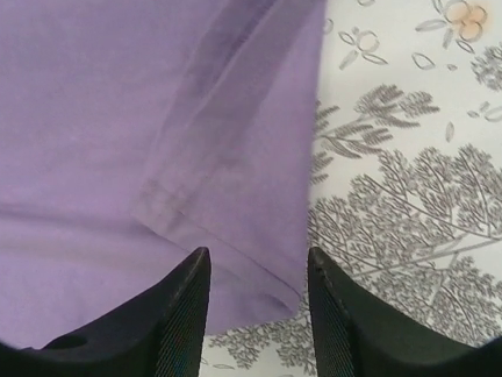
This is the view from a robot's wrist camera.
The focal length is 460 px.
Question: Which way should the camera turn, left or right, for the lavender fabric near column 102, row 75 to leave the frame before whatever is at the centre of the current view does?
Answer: right

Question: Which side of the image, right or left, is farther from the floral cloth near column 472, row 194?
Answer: left

